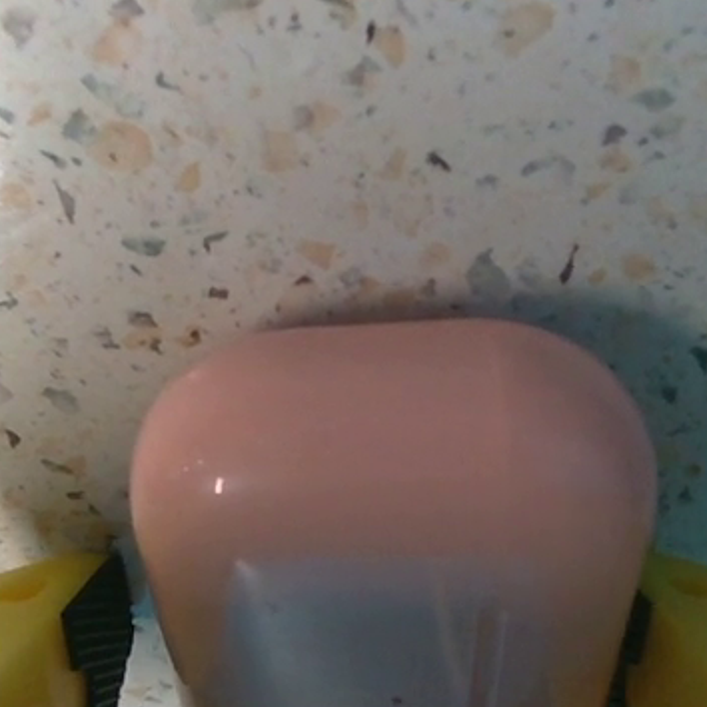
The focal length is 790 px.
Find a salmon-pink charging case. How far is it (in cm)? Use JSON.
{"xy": [392, 520], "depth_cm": 6.2}
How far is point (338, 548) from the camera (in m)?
0.063
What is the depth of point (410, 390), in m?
0.062
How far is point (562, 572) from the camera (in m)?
0.064
